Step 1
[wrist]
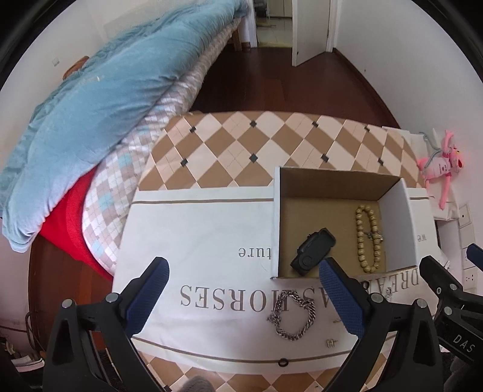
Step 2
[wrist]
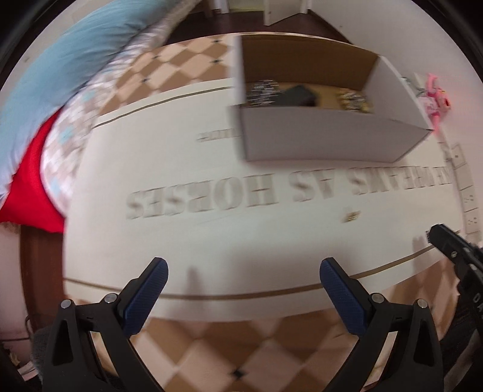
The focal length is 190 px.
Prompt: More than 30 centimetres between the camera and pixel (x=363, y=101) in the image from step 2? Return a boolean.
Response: False

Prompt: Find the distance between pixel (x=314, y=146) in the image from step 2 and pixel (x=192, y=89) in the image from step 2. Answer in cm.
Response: 17.2 centimetres.

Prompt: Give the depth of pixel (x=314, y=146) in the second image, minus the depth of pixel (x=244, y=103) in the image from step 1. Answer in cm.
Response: -88.1 centimetres.

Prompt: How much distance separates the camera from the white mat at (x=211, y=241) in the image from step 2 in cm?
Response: 15.3 centimetres.

